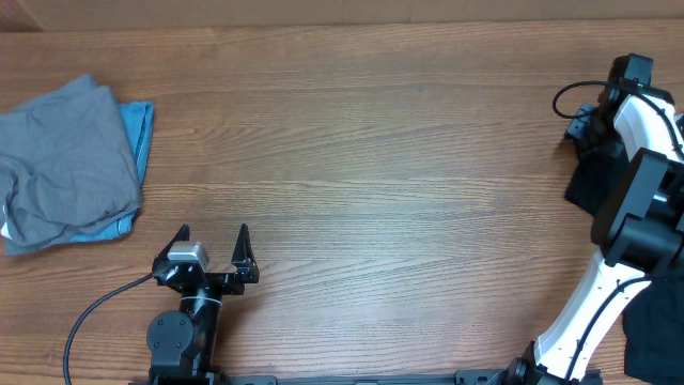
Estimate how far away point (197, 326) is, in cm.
60.9
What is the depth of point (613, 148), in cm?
88.0
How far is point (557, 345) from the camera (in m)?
0.66
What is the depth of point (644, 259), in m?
0.58
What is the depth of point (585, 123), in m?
0.89
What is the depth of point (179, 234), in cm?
74.4
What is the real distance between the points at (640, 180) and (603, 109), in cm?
24.8
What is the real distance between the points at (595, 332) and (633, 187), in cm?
20.1
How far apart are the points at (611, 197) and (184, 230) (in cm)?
60.0
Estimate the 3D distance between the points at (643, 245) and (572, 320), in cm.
13.8
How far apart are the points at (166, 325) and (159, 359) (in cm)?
4.0
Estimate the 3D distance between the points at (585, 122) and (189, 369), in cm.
78.2
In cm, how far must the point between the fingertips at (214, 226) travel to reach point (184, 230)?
4.8
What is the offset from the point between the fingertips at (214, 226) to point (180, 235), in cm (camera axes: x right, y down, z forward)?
-5.0, 1.4, -1.0
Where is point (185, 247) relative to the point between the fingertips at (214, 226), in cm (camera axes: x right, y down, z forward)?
-4.7, 3.4, 0.6
